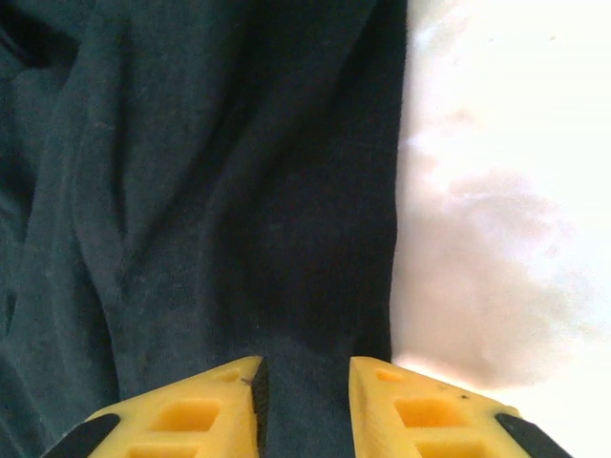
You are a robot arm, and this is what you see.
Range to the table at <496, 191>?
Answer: 0.081 m
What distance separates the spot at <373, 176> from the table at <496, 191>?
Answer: 0.027 m
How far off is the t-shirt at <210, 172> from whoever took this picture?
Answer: 0.094 m
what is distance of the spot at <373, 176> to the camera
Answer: 0.091 m
